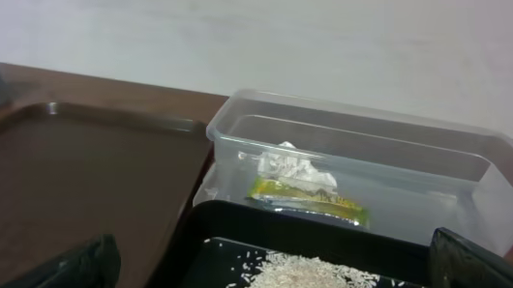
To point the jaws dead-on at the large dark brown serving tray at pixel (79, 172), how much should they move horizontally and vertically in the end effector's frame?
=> Move the gripper 22.9 cm to the left and 11.8 cm down.
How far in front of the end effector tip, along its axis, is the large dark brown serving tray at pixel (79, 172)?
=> Around 25.6 cm to go.
